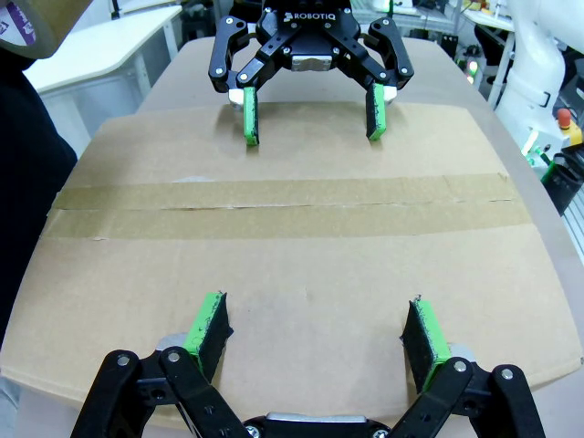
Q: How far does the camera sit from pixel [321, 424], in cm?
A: 7.8 centimetres
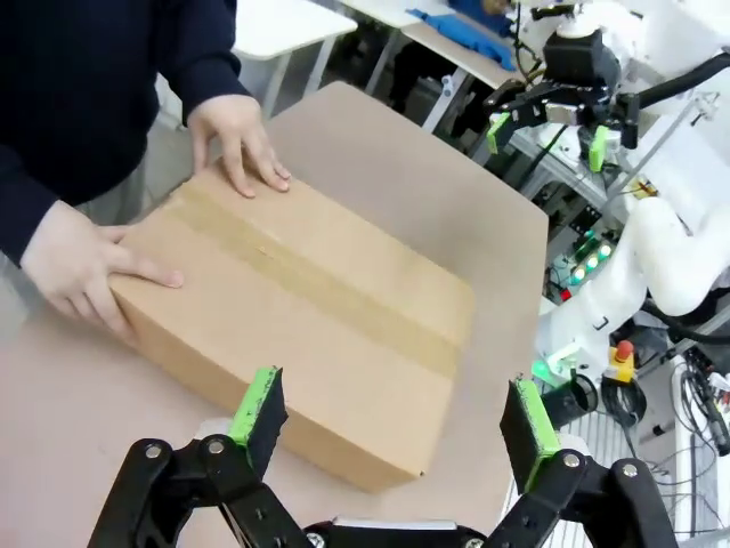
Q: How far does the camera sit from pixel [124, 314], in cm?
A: 34.3 centimetres
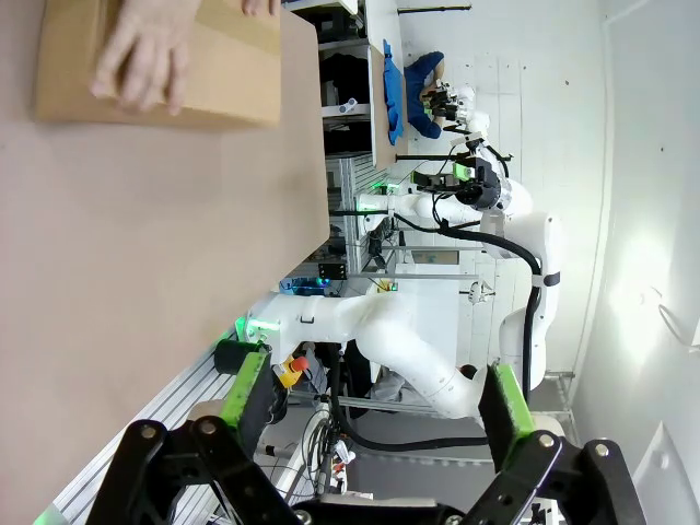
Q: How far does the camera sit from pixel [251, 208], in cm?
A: 69.6 centimetres
